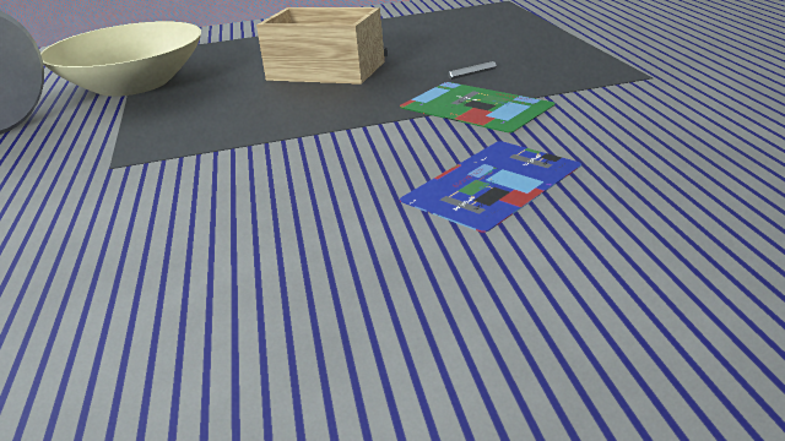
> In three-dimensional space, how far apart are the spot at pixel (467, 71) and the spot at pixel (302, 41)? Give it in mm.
120
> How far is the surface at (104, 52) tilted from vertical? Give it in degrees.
45
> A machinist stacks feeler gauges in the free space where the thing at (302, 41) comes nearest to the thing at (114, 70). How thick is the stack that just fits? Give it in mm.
49
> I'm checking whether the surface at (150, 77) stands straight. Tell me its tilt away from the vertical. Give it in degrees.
47
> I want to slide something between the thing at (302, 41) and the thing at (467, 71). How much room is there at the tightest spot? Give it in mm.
59
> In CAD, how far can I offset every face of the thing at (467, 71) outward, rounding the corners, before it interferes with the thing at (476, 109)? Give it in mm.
7
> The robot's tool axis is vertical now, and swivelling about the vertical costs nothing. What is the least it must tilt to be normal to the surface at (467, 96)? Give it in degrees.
0
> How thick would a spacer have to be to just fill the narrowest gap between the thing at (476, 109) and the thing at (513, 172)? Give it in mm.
13
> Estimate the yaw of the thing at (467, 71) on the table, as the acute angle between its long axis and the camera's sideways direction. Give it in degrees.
26
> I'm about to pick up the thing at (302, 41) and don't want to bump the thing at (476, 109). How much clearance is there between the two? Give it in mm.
53
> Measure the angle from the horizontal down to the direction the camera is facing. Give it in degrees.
30
